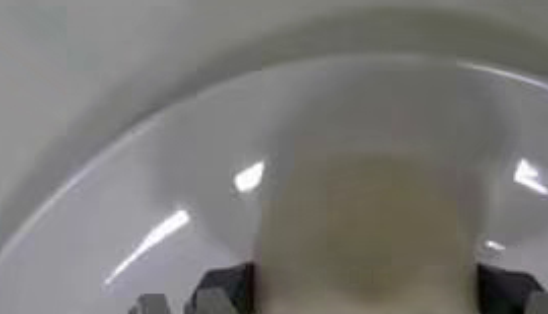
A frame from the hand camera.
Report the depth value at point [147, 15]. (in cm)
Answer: 25.3
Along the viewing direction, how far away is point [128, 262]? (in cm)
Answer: 23.5
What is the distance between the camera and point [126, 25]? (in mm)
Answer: 253
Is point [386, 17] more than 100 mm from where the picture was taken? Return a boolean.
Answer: true
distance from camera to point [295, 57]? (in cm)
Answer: 24.7
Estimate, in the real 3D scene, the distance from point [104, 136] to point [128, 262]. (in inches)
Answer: 1.9
